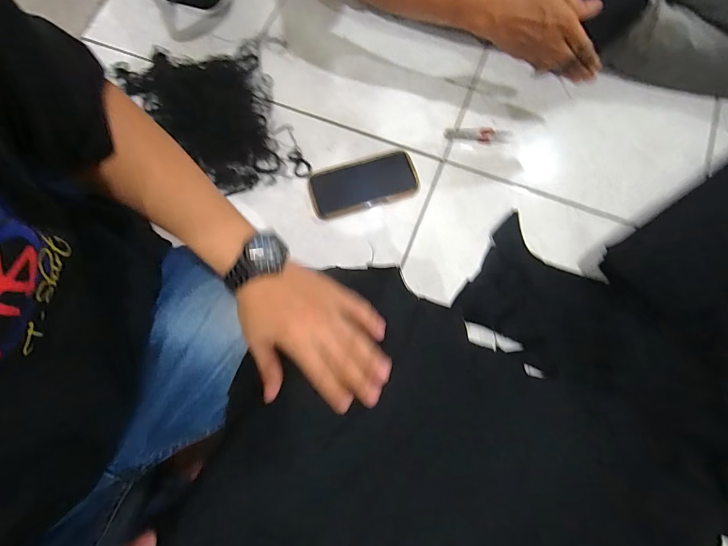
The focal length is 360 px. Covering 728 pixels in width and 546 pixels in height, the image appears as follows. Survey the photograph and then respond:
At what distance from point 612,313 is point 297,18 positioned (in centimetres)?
72.0

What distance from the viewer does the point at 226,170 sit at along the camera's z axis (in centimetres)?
59.5

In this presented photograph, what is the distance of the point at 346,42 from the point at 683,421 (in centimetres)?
77.0

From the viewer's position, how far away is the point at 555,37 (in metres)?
0.445

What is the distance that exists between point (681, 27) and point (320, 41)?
0.572m

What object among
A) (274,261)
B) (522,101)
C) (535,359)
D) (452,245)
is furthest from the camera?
(522,101)

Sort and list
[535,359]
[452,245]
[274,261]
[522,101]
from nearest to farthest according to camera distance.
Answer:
[274,261] → [535,359] → [452,245] → [522,101]

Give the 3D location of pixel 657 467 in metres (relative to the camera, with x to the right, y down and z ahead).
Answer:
(0.365, 0.241, 0.460)

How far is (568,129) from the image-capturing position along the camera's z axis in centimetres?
61.0

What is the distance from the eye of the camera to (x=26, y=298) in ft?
0.643

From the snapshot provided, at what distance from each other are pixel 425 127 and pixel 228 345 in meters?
0.464

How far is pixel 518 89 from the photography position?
2.076 ft

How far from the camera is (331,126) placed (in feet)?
2.030

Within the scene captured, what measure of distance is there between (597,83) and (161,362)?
0.781m

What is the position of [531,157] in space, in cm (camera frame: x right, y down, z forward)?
(27.5, -19.0, 60.2)

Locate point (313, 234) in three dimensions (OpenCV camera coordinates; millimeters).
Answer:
(-79, -62, 573)

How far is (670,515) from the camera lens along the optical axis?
454 mm

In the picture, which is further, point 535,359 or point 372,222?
point 372,222

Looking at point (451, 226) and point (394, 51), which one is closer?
point (451, 226)

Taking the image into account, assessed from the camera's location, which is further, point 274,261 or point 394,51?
point 394,51

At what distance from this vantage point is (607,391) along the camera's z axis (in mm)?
475

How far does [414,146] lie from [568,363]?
39.6 cm

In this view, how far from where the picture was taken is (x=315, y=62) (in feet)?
2.157
